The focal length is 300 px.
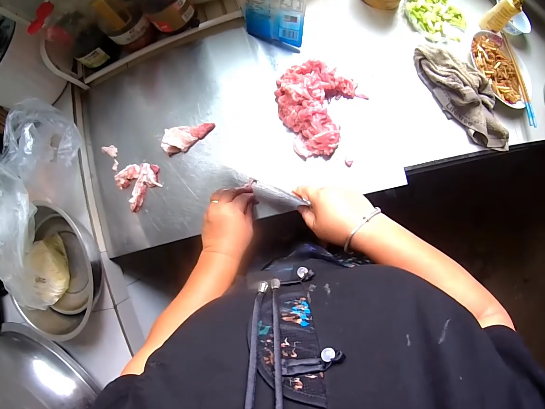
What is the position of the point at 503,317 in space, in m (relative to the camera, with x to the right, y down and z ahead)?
(0.275, 0.118, 0.248)

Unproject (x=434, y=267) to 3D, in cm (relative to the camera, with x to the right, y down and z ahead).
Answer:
(18.9, 6.6, 30.0)

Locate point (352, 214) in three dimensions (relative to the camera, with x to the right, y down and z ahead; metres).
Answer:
(0.099, 0.010, 0.355)

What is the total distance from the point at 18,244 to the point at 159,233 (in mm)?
267

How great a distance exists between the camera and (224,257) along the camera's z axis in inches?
16.33

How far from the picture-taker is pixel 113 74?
21.33 inches

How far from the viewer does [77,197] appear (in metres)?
0.493

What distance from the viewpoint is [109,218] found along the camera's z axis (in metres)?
0.547

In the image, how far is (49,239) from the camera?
18.59 inches

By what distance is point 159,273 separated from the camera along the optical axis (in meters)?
0.680

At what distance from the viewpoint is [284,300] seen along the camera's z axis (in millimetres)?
239

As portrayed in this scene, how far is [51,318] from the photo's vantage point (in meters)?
0.441

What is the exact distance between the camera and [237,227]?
0.428m

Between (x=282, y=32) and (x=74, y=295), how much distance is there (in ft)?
2.169
